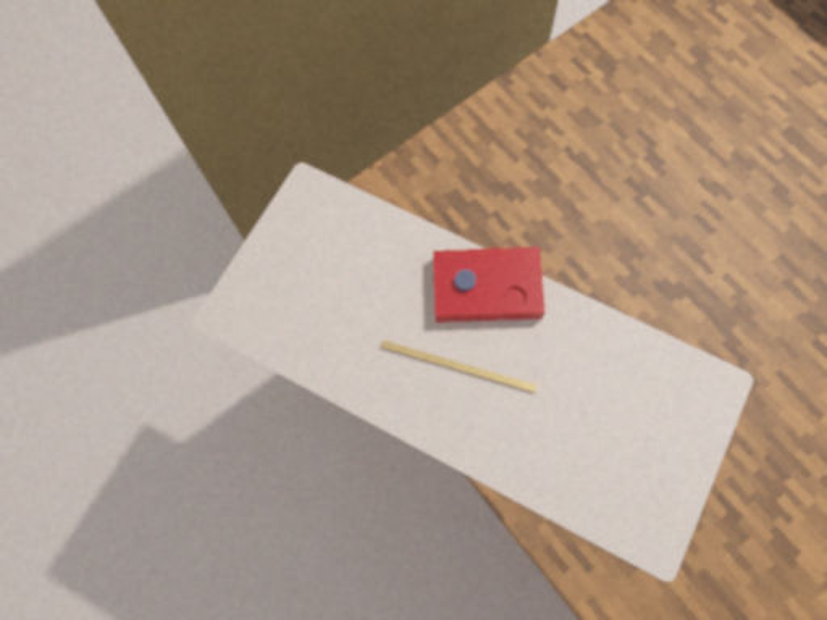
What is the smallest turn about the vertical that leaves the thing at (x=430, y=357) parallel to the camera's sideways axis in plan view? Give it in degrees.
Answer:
17
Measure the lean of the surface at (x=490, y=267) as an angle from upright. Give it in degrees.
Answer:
90
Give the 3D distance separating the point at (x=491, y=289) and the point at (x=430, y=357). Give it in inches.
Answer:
4.2
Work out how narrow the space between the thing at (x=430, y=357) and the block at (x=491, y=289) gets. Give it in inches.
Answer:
1.5
